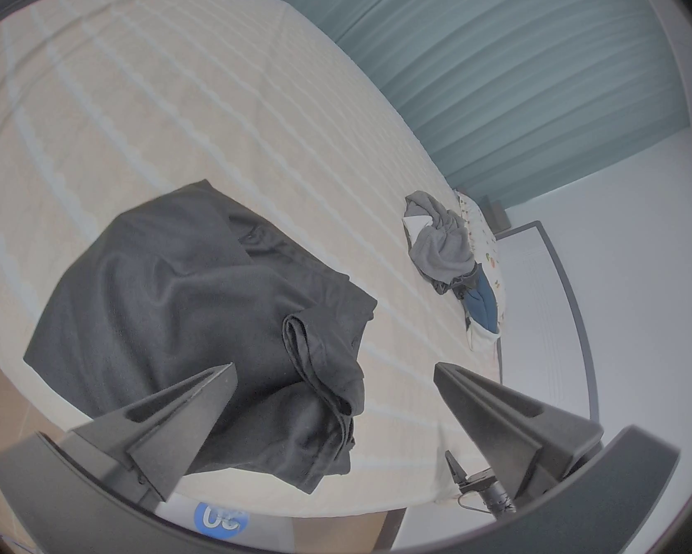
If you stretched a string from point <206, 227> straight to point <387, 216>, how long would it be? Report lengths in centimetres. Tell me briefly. Estimated: 36.1 centimetres.
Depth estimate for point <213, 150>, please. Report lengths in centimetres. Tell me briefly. I'd say 19.5 centimetres.
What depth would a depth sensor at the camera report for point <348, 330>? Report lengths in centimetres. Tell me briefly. Depth: 26.3 centimetres.
